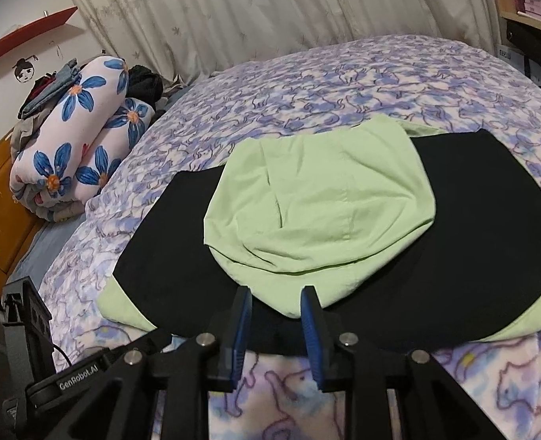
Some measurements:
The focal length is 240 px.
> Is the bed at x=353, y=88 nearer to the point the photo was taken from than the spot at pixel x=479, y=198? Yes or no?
no
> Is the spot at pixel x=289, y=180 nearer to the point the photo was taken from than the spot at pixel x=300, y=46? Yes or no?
yes
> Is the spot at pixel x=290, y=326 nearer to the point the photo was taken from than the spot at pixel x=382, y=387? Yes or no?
no
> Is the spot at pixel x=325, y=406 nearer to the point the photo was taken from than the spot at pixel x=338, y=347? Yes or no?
no
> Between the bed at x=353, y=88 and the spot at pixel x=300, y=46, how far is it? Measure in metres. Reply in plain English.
A string stretched from the spot at pixel x=300, y=46 to the bed at x=353, y=88 would measure 0.905 metres.
